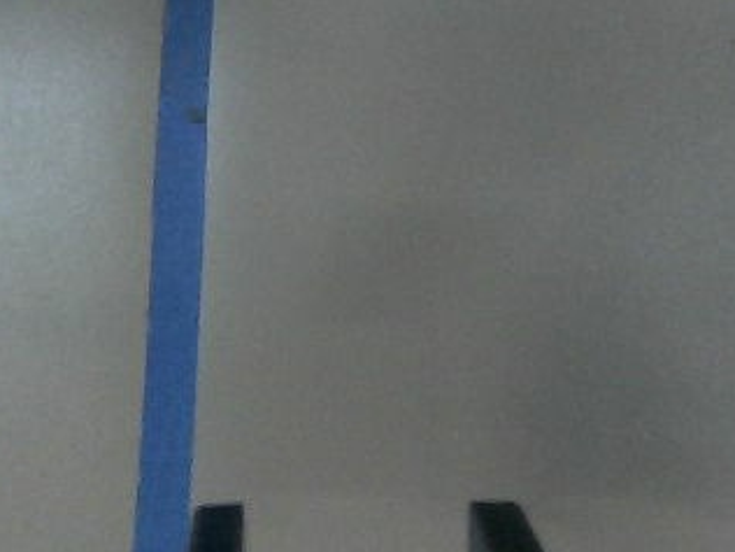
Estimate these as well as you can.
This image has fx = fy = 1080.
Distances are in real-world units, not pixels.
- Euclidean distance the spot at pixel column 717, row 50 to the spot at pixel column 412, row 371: 86 millimeters
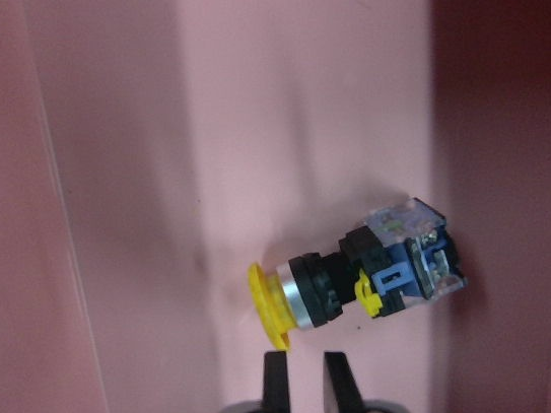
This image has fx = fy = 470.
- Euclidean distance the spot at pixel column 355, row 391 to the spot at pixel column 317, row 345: 91 millimeters
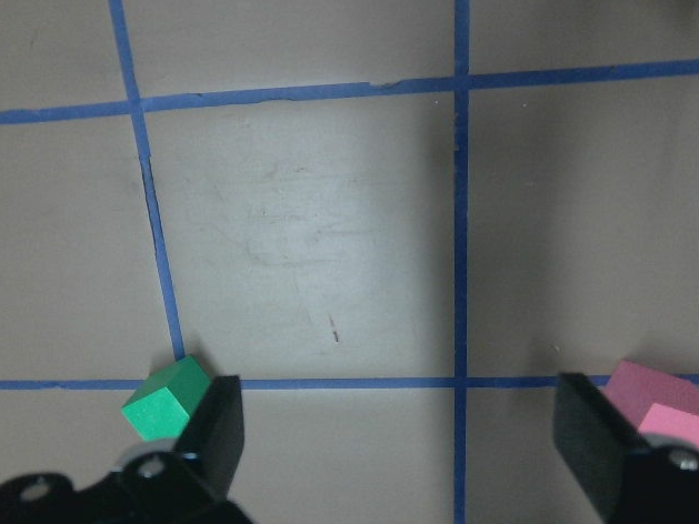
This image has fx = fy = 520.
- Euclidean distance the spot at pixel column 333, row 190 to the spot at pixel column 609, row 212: 203 millimeters
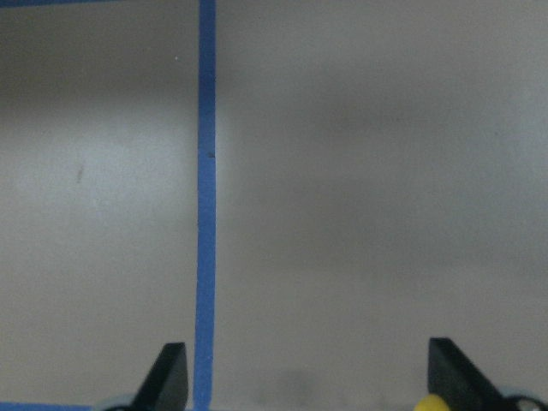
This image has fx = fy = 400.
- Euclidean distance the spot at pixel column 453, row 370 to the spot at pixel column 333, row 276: 92 millimeters
